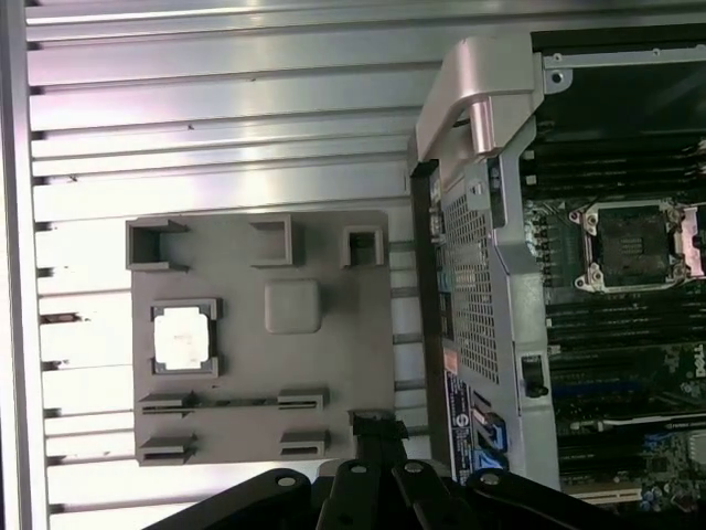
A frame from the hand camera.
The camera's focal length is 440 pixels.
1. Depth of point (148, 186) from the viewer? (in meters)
0.376 meters.
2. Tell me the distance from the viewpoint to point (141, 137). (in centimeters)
37.8 centimeters.
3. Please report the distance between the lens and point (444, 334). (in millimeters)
351 millimeters.
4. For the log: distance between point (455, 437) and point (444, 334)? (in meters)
0.087 meters.
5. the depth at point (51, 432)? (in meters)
0.367 meters.
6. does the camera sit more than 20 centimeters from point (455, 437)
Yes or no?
Yes.
